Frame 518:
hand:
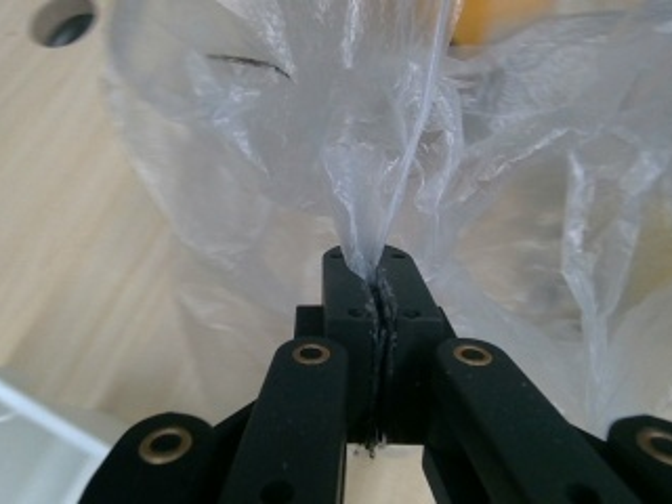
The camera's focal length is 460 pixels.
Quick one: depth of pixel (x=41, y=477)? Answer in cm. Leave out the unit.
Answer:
21.4
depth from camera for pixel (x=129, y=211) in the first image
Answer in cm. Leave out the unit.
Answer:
26.3
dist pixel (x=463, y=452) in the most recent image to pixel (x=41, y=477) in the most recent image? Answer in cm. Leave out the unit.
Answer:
23.2
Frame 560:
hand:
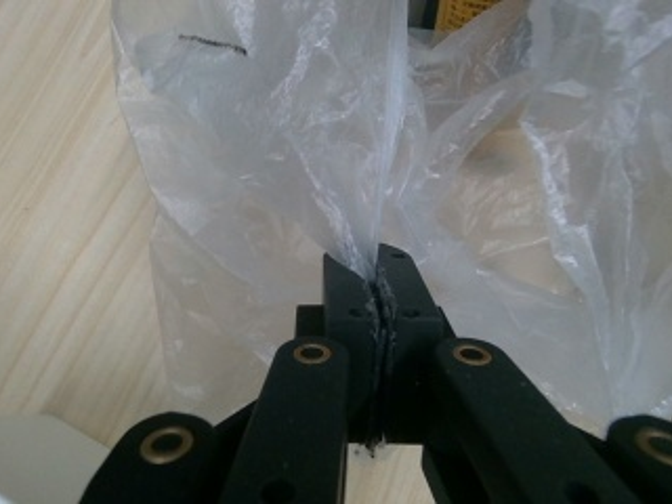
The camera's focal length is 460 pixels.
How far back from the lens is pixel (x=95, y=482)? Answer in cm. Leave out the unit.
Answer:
5.0
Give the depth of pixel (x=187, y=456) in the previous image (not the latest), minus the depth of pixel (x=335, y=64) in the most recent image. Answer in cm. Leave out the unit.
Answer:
-8.3
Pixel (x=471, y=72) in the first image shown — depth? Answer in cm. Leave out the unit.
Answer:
24.8
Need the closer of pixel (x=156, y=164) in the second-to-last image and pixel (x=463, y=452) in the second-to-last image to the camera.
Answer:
pixel (x=463, y=452) in the second-to-last image
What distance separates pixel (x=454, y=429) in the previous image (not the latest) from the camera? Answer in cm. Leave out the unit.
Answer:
6.5
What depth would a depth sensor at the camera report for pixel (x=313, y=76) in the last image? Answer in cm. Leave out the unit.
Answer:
13.8
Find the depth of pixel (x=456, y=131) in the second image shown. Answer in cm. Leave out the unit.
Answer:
19.1
